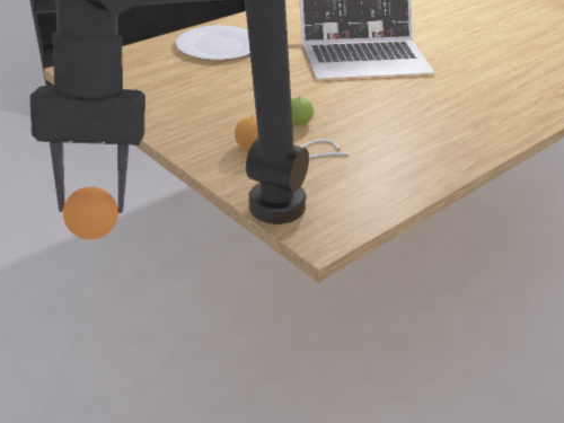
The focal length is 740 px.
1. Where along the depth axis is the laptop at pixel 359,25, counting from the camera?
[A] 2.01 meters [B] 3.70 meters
A
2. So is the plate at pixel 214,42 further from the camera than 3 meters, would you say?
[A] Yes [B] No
B
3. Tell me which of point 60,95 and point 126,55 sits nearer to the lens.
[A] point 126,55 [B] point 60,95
B
